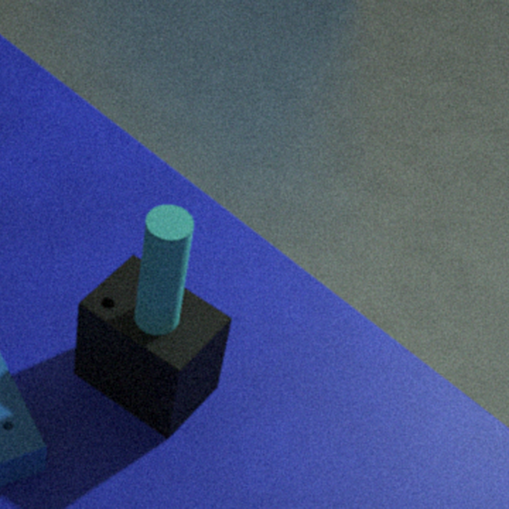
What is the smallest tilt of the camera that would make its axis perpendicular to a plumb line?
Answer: 47 deg.
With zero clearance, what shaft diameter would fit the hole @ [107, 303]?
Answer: 0.3 inches.
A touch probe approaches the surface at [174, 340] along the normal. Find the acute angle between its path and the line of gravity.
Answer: 1 deg.
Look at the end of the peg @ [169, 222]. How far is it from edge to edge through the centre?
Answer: 0.8 inches.
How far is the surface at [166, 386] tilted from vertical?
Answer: 0 deg.
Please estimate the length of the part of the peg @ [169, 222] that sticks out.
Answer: 2.7 inches.
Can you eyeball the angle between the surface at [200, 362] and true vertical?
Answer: 1 deg.
